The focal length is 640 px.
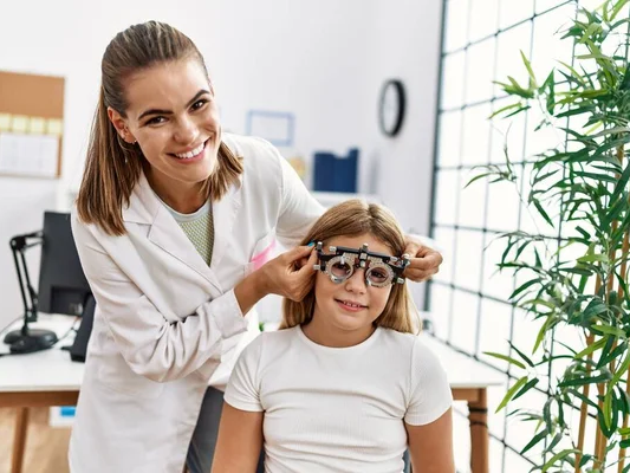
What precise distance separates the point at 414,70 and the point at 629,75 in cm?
251

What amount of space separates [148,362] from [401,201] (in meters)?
2.66

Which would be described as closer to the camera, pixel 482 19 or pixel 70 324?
pixel 70 324

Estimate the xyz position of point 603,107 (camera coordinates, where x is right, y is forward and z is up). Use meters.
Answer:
(0.59, 1.32, 0.27)

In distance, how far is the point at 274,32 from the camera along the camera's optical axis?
409 centimetres

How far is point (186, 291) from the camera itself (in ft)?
4.70

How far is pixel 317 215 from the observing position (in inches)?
63.4

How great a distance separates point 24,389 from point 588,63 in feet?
6.80

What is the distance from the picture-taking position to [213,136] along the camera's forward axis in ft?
4.24

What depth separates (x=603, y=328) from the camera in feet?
4.21

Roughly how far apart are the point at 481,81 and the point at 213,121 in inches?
84.8

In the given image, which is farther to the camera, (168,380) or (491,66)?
(491,66)

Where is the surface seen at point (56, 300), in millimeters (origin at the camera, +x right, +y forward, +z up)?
(-888, 2172, -221)

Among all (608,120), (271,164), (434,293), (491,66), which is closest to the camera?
(608,120)

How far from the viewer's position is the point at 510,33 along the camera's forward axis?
112 inches

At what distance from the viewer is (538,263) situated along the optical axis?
1.51m

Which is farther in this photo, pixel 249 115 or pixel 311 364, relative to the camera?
pixel 249 115

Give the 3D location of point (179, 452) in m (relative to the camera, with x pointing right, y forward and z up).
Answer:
(-0.33, 1.53, -0.52)

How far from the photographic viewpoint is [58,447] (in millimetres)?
3224

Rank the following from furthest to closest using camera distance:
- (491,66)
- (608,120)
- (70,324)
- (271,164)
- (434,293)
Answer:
(434,293)
(491,66)
(70,324)
(271,164)
(608,120)

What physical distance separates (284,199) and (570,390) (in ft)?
2.61

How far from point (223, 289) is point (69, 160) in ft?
8.98

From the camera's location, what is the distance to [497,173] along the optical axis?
158cm
